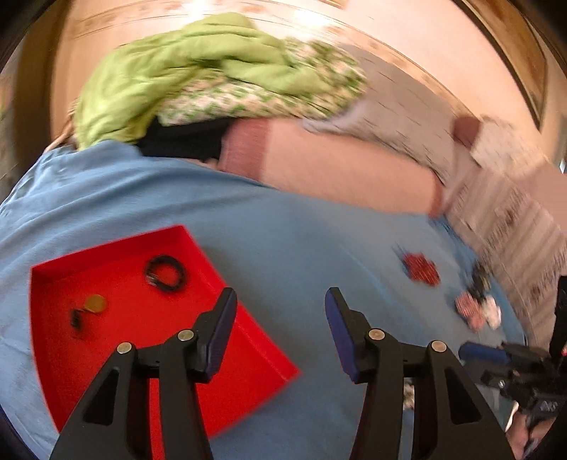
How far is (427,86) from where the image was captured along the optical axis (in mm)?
635

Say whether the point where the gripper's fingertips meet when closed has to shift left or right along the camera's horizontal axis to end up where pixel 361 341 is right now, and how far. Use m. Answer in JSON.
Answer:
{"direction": "right", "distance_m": 0.031}

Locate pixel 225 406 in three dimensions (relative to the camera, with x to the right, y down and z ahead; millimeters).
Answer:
(-52, 158, 150)

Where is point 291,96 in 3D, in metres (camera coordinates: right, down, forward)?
(0.024, -0.357, 0.472)

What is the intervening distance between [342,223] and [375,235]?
3.53 inches

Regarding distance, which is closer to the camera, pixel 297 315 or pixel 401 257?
pixel 297 315

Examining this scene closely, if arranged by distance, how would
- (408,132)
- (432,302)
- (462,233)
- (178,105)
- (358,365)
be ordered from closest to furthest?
(358,365) → (432,302) → (178,105) → (408,132) → (462,233)

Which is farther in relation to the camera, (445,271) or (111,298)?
(445,271)

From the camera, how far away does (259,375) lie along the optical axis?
0.613ft

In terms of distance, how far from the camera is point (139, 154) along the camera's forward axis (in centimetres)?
41.3

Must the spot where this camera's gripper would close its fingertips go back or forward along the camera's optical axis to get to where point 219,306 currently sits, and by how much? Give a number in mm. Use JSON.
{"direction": "back", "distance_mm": 36}

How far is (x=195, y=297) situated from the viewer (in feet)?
0.775

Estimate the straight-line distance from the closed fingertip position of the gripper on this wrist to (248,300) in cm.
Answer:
14.3

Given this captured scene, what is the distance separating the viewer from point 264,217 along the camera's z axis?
415 millimetres

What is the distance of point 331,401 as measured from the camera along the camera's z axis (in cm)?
17.6

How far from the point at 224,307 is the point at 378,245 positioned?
432 millimetres

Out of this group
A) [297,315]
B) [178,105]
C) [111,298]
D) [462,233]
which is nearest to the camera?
[111,298]

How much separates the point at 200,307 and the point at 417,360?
22.4cm

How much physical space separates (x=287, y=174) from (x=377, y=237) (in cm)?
27.3

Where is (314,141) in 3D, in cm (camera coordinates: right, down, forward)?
(8.4, -24.8, 52.4)

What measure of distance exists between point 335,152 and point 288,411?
1.861ft

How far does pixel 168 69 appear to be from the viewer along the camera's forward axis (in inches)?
14.48

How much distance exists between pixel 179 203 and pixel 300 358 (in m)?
0.312

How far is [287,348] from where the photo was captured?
0.221 meters

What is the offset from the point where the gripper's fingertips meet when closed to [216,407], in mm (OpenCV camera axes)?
(-60, 122, 17)

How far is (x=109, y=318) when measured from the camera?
0.548 ft

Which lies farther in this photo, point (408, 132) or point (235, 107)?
point (408, 132)
